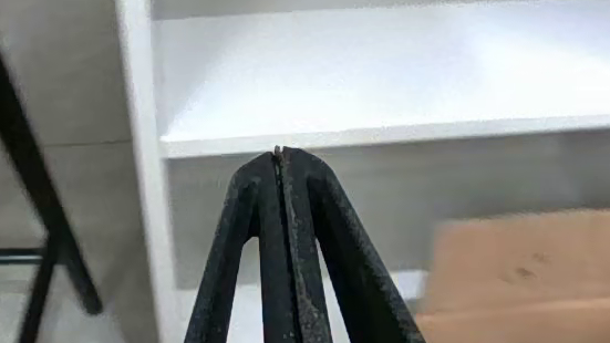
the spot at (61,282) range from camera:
95.5 centimetres
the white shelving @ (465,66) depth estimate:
58.1 centimetres
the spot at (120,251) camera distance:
100.6 centimetres
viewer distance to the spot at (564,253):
65.4 centimetres
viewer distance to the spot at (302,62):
57.4 centimetres
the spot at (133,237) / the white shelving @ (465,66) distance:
61.6 centimetres
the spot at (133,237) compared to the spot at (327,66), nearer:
the spot at (327,66)
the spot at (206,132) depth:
50.2 centimetres
